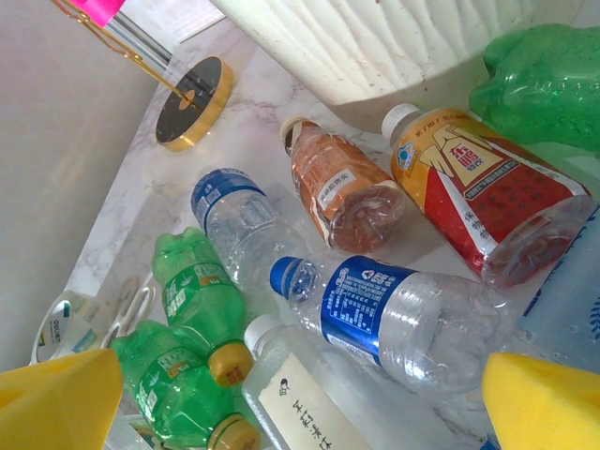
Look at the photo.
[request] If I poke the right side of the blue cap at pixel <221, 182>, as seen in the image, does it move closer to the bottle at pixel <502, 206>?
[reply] No
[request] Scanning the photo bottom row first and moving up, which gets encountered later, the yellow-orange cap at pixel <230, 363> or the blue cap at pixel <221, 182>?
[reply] The blue cap
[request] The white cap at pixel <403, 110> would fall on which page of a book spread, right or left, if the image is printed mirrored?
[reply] Left
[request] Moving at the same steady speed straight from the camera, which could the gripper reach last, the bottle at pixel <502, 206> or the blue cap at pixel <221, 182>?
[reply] The blue cap
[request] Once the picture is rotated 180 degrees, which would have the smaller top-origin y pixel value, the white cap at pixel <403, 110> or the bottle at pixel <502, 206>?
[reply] The bottle
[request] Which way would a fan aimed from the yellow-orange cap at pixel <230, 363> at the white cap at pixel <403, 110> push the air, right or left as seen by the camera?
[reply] Right
